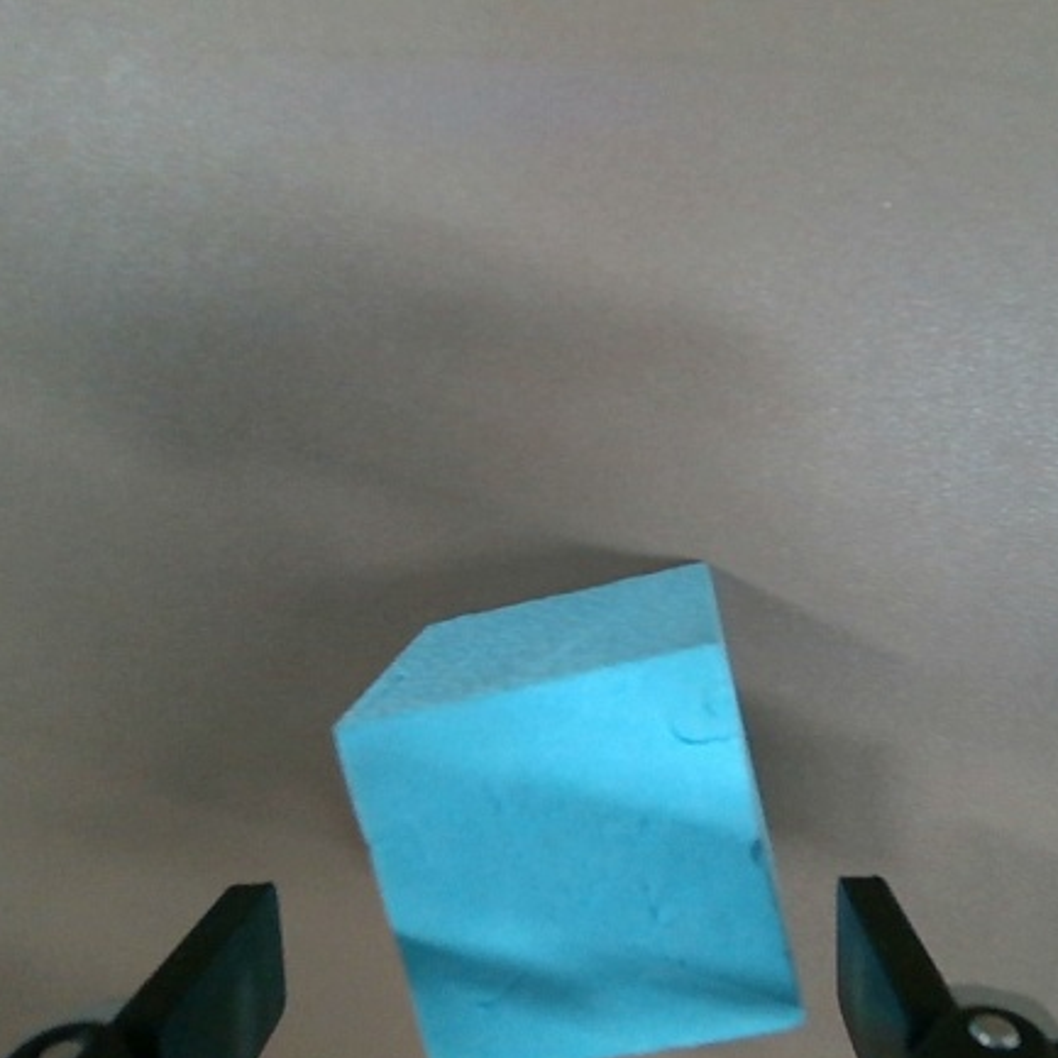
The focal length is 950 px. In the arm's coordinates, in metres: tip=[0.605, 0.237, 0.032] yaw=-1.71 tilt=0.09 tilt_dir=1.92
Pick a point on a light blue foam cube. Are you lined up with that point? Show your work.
Light blue foam cube: at (572, 814)
Going straight down, the gripper lands at: (561, 892)
Error right in the picture ≈ 0.006 m
Error up in the picture ≈ 0.028 m
Picture right, in the arm's axes = (cos(yaw), sin(yaw)) = (cos(-1.71), sin(-1.71)) = (-0.139, -0.990)
Picture up, in the arm's axes = (-sin(yaw), cos(yaw)) = (0.990, -0.139)
Move = error right × picture right + error up × picture up = 0.006 × (-0.139, -0.990) + 0.028 × (0.990, -0.139) = (0.027, -0.010) m
Target = tip + move = (0.605, 0.237) + (0.027, -0.010) = (0.632, 0.227) m
Distance to move = √(0.027² + (-0.010)²) = 0.029 m
Lined up (within 0.02 m)? 0.029 ≥ 0.02, so no
